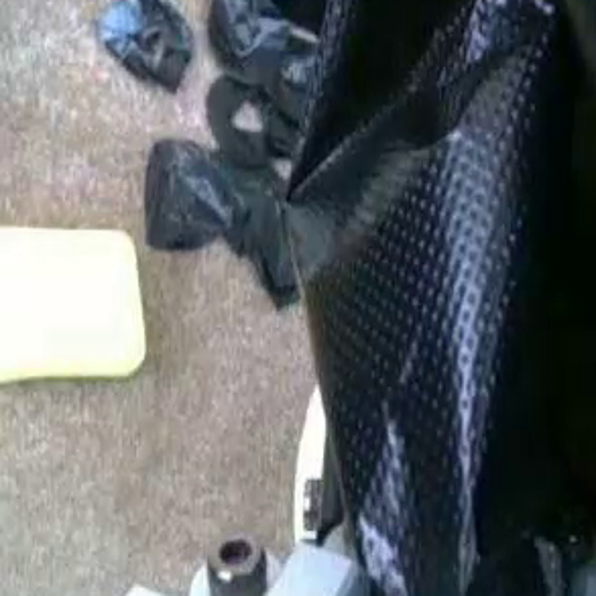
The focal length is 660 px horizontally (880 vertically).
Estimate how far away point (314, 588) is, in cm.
8.2
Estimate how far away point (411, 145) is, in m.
0.090
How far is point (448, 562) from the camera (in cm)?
8.4
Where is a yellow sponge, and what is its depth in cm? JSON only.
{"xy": [31, 304], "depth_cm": 37.9}
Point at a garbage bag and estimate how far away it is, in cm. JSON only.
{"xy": [143, 29], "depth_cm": 47.2}
